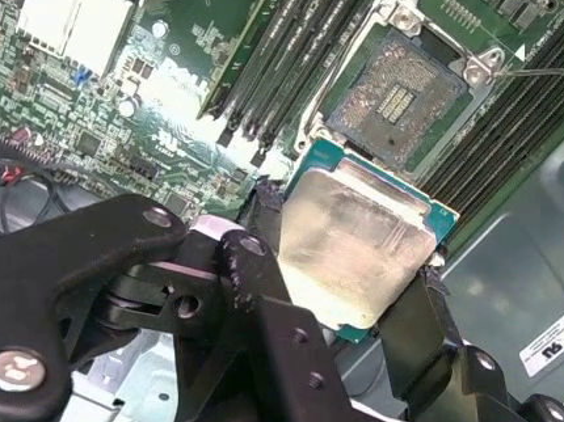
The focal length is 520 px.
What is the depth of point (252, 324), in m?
0.09
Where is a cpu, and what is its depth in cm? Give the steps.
Location: (357, 250)
Edge pixels: (283, 204), (411, 280)
Size in the image = sqrt((411 - 283)**2 + (280 - 204)**2) = 149 px
True size ~ 4.2 cm
Distance = focal length * true size / size in the image = 520 * 4.2 / 149 = 14.7 cm
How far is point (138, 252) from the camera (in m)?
0.09
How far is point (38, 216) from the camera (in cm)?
31.0
